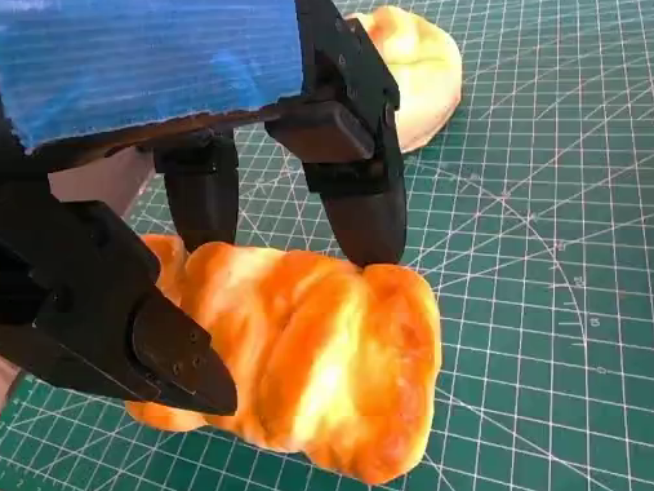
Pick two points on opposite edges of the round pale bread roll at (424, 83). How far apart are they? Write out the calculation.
Real size: about 6.1 cm
Endpoints: (395, 7), (441, 128)
Size in the image = sqrt((441 - 395)^2 + (128 - 7)^2) = 129 px
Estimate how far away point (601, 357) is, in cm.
15.6
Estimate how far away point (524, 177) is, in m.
0.210
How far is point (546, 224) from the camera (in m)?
0.193
